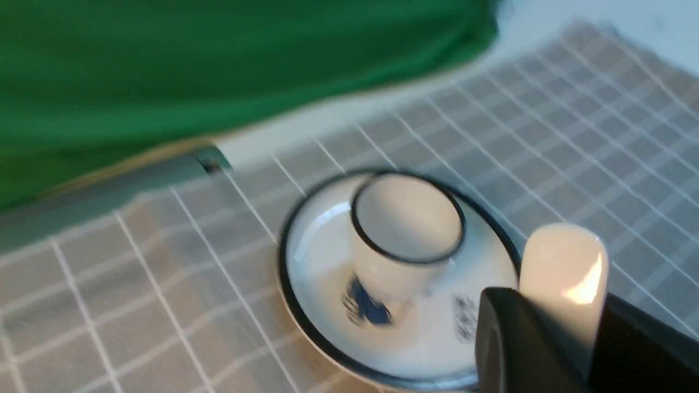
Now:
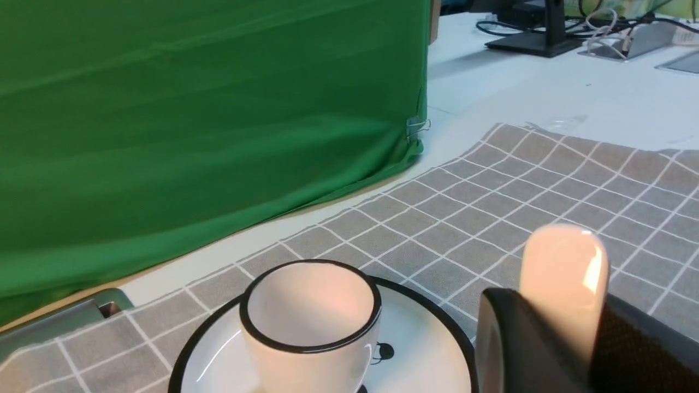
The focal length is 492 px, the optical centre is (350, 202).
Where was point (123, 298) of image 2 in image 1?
[221, 157]
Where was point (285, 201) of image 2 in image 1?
[363, 80]
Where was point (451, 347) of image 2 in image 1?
[502, 259]
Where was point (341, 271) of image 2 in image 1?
[436, 193]
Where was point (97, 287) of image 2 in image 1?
[193, 139]
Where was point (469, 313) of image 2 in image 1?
[522, 232]
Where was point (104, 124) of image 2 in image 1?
out of view
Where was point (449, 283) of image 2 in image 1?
[509, 199]
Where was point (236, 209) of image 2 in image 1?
[319, 84]
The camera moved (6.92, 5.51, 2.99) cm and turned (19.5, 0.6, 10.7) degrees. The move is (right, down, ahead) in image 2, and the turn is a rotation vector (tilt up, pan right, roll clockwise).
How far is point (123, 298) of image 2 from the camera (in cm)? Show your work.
Match in image 1: (221, 157)
Lens distortion: small
Corrected for the turn = (221, 157) rotated by (-19.5, -0.6, -10.7) degrees = (220, 353)
Parallax in x = 220 - 123 = 97 px
Pixels from centre = 220 - 350 = -130 px
Depth = (focal length · move right - pixels from centre · move ahead) / parallax = (492 · 6.92 - (-130) · 2.99) / 97 = (3404.64 - (-388.7)) / 97 = 3793.34 / 97 = 39.1 cm
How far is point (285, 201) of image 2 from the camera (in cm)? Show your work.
Match in image 1: (363, 80)
Lens distortion: small
Corrected for the turn = (363, 80) rotated by (-19.5, -0.6, -10.7) degrees = (351, 249)
Parallax in x = 351 - 285 = 66 px
Pixels from centre = 351 - 350 = 1 px
Depth = (focal length · move right - pixels from centre · move ahead) / parallax = (492 · 6.92 - 1 · 2.99) / 66 = (3404.64 - 2.99) / 66 = 3401.65 / 66 = 51.5 cm
